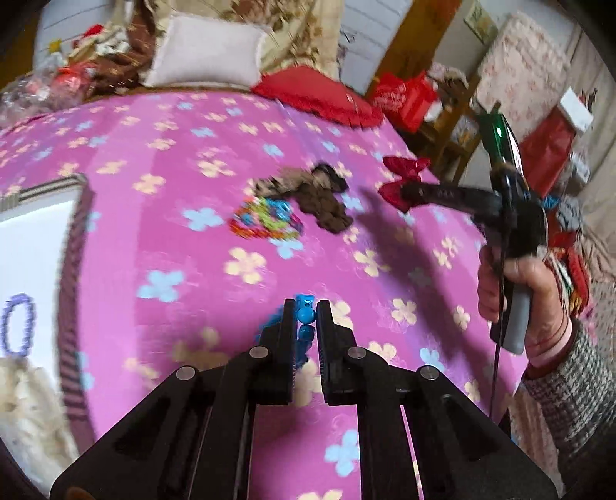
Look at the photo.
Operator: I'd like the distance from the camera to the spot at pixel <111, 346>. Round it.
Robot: 5 inches
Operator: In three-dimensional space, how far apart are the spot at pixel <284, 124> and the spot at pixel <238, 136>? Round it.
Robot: 5 inches
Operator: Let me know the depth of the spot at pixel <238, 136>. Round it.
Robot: 15 inches
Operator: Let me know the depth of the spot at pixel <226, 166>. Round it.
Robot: 12 inches
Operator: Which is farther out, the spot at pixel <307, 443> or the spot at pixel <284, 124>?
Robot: The spot at pixel <284, 124>
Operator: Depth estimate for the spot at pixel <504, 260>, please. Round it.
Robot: 6 inches
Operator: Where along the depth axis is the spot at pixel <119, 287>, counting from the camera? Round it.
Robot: 6 inches
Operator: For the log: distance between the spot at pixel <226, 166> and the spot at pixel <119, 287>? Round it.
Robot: 9 inches
